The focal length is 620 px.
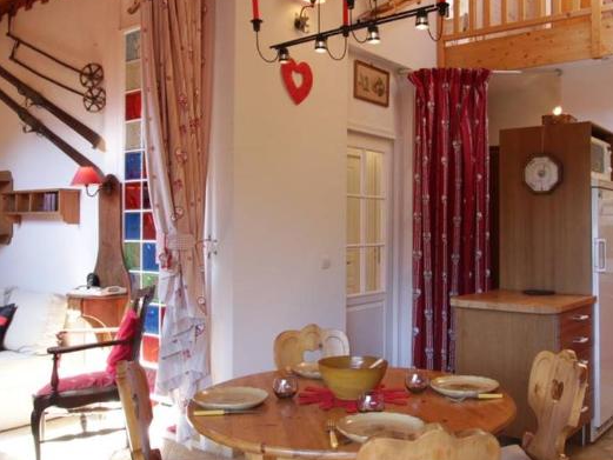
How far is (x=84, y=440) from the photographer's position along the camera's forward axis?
409 centimetres

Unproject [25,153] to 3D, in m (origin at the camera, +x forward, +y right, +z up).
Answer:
(5.56, -2.40, 0.66)

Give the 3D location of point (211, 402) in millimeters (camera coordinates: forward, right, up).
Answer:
(2178, -317, -587)

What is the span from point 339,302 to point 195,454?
133 centimetres

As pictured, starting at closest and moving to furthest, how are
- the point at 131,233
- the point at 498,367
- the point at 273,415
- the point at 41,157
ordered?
the point at 273,415, the point at 498,367, the point at 131,233, the point at 41,157

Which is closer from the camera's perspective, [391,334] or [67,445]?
[67,445]

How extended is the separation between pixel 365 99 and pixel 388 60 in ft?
1.18

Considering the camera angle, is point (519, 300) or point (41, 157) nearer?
point (519, 300)

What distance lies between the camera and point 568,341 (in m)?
3.54

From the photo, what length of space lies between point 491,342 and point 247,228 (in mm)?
1599

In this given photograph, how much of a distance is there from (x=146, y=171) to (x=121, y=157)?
78 centimetres

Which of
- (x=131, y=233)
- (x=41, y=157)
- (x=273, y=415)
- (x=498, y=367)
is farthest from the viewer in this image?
(x=41, y=157)

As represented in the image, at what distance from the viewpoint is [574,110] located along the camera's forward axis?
17.5 feet

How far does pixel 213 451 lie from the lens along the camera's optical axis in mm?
3741

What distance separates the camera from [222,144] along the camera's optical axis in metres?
3.69

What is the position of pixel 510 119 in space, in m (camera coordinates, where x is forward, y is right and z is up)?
(5.89, 1.99, 1.08)

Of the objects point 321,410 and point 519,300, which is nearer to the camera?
point 321,410

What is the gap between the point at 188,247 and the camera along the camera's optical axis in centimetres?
365

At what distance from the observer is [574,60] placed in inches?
170

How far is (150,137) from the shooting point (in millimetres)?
3696

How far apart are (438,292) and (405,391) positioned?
2.51 metres

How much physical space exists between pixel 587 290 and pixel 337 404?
8.01 ft

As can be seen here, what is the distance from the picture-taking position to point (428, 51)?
5.21 meters
